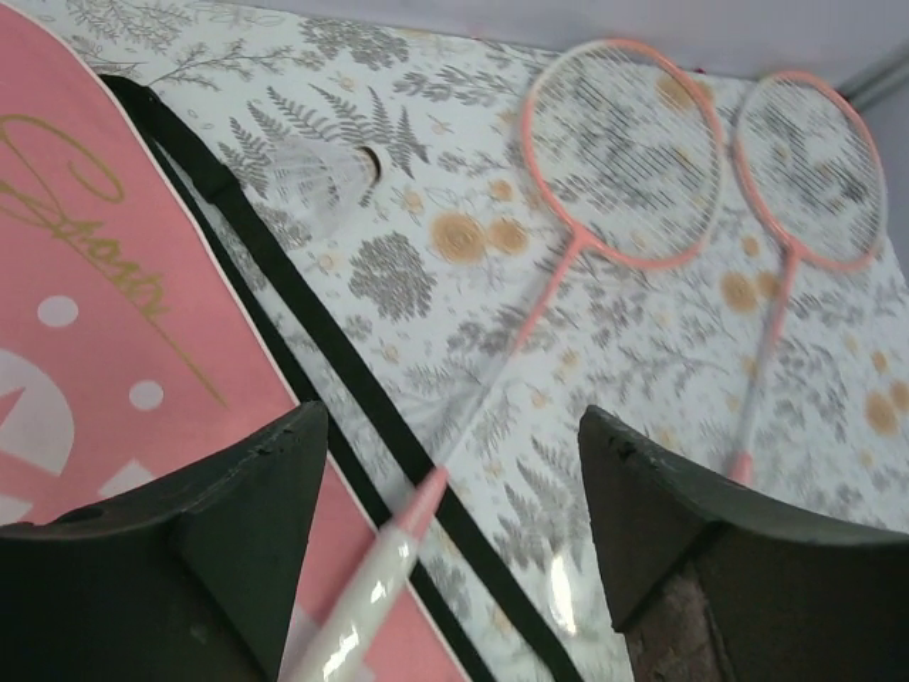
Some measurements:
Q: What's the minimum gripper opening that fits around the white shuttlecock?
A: 62 mm
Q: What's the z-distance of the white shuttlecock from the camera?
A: 373 mm
